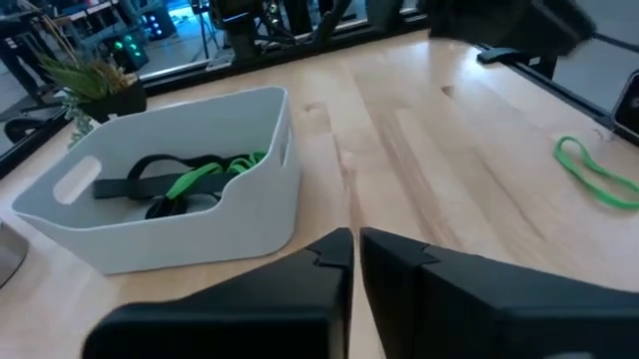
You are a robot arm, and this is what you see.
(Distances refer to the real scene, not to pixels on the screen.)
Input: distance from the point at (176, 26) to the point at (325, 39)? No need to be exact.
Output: 4.36m
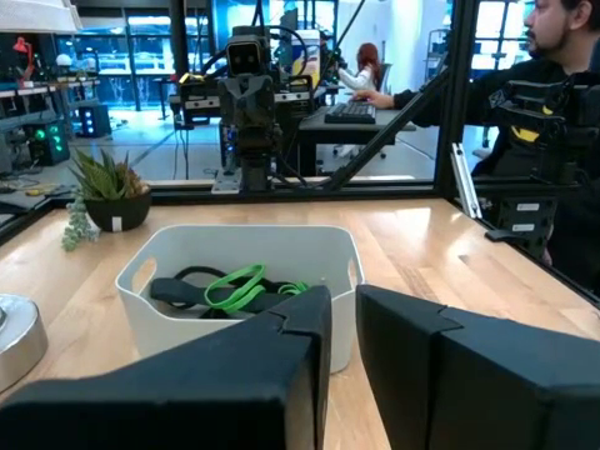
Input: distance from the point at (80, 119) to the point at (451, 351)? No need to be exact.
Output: 4.83m
